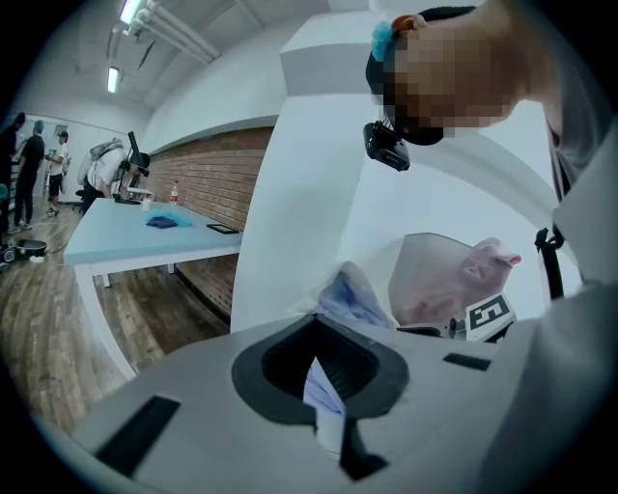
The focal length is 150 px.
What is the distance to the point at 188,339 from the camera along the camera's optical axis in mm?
763

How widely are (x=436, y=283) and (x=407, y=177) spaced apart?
488 mm

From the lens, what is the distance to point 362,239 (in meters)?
0.608

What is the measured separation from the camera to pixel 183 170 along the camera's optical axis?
1105 millimetres

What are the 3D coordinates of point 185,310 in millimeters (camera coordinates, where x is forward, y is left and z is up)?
(948, 1058, -551)

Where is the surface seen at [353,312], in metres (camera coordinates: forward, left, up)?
(0.196, -0.062, -0.097)

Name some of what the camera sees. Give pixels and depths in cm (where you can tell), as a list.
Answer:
- blue table (135, 236)
- clothes (351, 298): 20.5 cm

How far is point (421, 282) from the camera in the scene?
263 millimetres

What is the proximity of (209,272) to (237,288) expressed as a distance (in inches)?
22.81

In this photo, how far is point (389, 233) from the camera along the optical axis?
567mm

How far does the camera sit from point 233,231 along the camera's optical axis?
739 mm

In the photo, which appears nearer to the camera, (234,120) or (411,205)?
(411,205)

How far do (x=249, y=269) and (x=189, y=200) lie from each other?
42.43 inches

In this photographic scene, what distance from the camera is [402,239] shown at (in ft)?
1.801

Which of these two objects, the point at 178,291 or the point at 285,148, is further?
the point at 178,291

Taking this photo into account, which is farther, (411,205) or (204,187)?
(204,187)

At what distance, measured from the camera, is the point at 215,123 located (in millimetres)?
731

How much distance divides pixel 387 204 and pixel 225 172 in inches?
40.76
